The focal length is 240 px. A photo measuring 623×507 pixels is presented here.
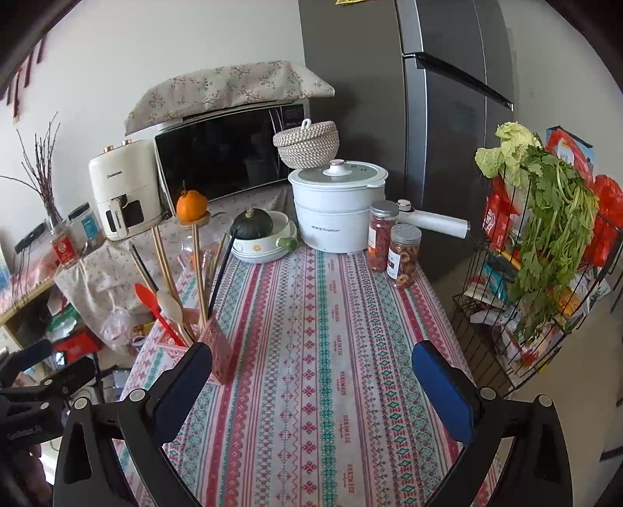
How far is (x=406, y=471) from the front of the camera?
0.20 meters

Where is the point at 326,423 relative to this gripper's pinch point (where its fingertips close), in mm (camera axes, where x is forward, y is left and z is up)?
(143, -17, -159)

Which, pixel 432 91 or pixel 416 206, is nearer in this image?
pixel 432 91

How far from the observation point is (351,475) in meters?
0.21

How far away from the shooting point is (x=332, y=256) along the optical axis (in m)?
0.57

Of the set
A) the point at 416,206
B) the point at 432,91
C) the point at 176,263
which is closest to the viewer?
the point at 432,91

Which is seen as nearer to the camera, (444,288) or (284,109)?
(284,109)

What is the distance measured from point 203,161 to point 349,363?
2.014 ft

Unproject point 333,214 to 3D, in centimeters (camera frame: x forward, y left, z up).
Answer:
(49.2, -4.3, 12.6)

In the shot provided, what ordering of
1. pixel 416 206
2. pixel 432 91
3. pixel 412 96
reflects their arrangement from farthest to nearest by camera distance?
pixel 416 206 → pixel 412 96 → pixel 432 91

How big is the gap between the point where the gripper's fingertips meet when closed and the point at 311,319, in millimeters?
300

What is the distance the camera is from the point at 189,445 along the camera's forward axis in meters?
0.24

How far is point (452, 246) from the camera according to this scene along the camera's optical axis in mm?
845

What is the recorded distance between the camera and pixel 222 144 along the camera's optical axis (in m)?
0.56

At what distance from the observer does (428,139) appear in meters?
0.50

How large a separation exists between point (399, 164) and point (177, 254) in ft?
2.41

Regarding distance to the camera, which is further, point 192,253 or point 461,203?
point 461,203

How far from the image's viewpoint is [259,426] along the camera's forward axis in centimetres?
27.4

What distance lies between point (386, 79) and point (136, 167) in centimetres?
76.7

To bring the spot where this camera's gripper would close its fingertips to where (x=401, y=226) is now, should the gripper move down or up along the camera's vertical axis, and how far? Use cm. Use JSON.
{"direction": "up", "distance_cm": 12.8}

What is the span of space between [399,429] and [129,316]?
0.79 meters

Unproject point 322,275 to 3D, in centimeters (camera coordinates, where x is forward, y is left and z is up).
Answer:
(52.0, -2.0, -0.1)

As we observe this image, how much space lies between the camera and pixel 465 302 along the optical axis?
1.691 ft

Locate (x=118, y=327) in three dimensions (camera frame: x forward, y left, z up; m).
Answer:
(0.559, 0.616, -0.167)

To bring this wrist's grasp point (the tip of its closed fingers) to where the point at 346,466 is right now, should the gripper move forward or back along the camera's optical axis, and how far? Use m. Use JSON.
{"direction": "forward", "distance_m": 0.091}

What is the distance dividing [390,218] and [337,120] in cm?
57.5

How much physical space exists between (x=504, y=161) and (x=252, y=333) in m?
0.52
